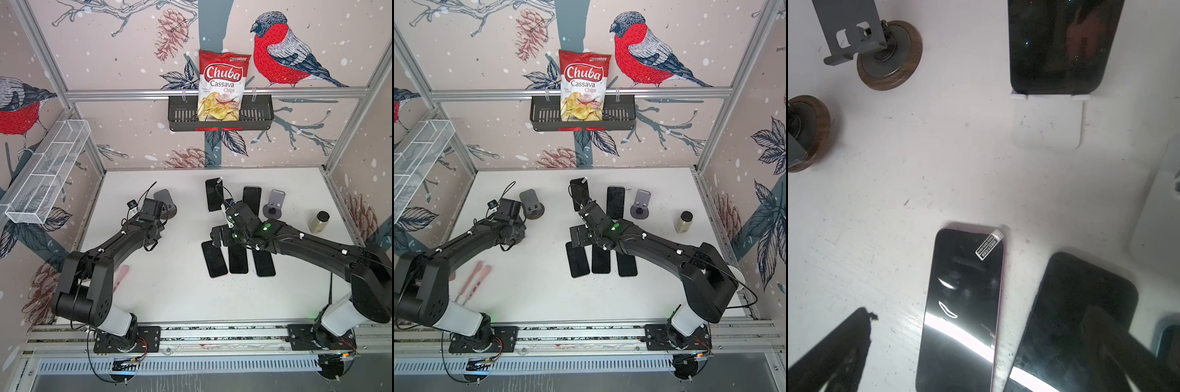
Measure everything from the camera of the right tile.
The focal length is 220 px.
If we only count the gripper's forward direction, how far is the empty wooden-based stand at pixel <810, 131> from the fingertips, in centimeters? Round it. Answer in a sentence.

Only counting the approach direction, the empty wooden-based stand at pixel <810, 131> is forward of the fingertip plane by 20 centimeters.

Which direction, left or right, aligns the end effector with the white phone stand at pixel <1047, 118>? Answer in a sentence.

To center on the white phone stand at pixel <1047, 118>, the arm must translate right.

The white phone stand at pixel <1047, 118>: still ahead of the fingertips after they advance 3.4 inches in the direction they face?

Yes.

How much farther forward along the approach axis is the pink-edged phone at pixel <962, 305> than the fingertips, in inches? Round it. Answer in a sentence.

The gripper's remaining advance to be level with the pink-edged phone at pixel <962, 305> is 3 inches.

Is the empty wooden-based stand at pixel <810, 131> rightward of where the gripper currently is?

No.

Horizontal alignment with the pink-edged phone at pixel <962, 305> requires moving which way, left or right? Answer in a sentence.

Relative to my fingers, the pink-edged phone at pixel <962, 305> is on my left.

